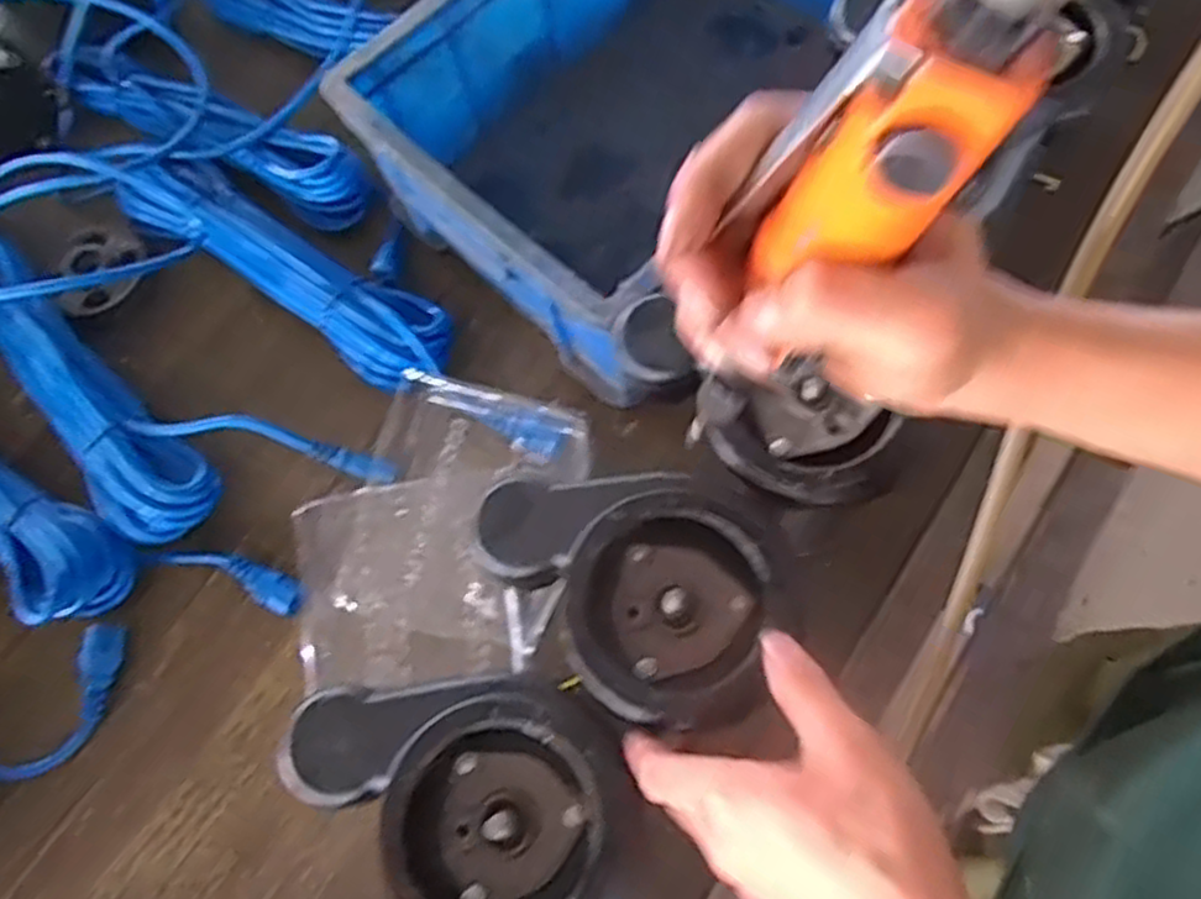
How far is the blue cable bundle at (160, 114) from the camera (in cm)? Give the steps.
Endpoints: (79, 51), (370, 205)
Actual size: about 28.9 cm
Size in the image = sqrt((370 - 79)^2 + (205 - 51)^2) = 329 px
Focal length: about 860 px
Depth = focal length * actual size / size in the image = 860 * 28.9 / 329 = 75.5 cm
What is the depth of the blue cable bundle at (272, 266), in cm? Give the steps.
Endpoints: (130, 174), (443, 368)
Actual size: about 30.0 cm
Size in the image = sqrt((443 - 130)^2 + (368 - 174)^2) = 368 px
Depth = focal length * actual size / size in the image = 860 * 30.0 / 368 = 70.1 cm
